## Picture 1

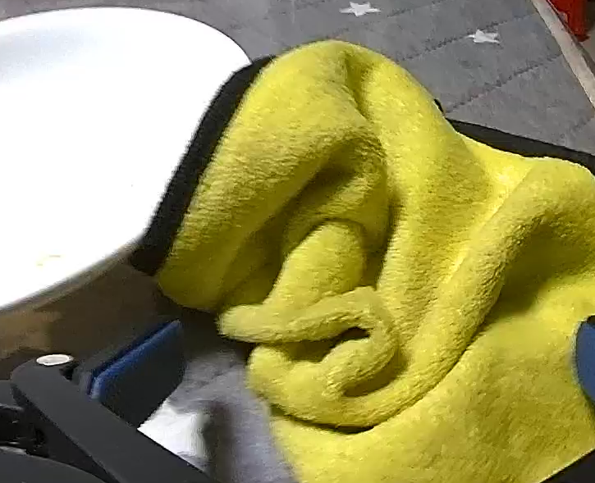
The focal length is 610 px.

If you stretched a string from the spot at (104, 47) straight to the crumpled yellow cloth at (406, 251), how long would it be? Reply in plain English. Straight-line distance, the spot at (104, 47) to the crumpled yellow cloth at (406, 251): 7.8 inches.
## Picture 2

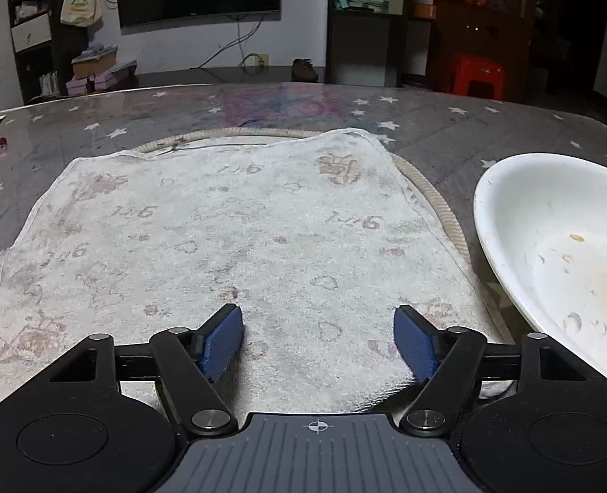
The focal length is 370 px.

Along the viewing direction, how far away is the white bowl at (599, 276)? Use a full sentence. The image puts the white bowl at (599, 276) at a depth of 6.9 inches.
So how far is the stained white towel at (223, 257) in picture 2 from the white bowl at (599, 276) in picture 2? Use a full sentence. From the stained white towel at (223, 257) in picture 2 to the white bowl at (599, 276) in picture 2 it is 9.3 inches.
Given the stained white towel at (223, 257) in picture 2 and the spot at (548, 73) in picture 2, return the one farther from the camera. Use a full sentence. Of the stained white towel at (223, 257) in picture 2 and the spot at (548, 73) in picture 2, the camera is farther from the spot at (548, 73) in picture 2.
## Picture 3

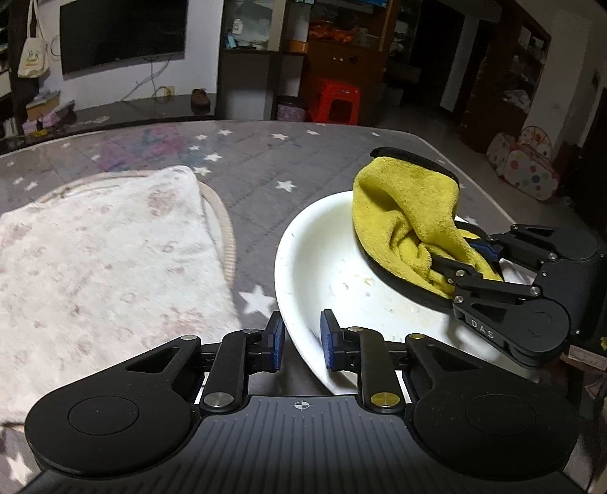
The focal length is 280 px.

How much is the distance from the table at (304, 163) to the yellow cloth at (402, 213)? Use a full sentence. The direct distance between the table at (304, 163) and the yellow cloth at (402, 213) works out to 7.2 inches.
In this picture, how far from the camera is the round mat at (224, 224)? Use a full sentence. The z-distance from the camera to the round mat at (224, 224) is 10.3 inches.
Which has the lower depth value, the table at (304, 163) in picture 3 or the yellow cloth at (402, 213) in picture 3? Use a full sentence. In the comparison between the table at (304, 163) in picture 3 and the yellow cloth at (402, 213) in picture 3, the closer to the camera is the yellow cloth.
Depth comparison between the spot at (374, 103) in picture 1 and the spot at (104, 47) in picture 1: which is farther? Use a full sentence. From the camera's viewpoint, the farther of the spot at (374, 103) in picture 1 and the spot at (104, 47) in picture 1 is the spot at (104, 47) in picture 1.
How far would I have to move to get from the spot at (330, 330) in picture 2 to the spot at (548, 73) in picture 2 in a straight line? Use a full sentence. The actual distance between the spot at (330, 330) in picture 2 and the spot at (548, 73) in picture 2 is close to 177.1 inches.
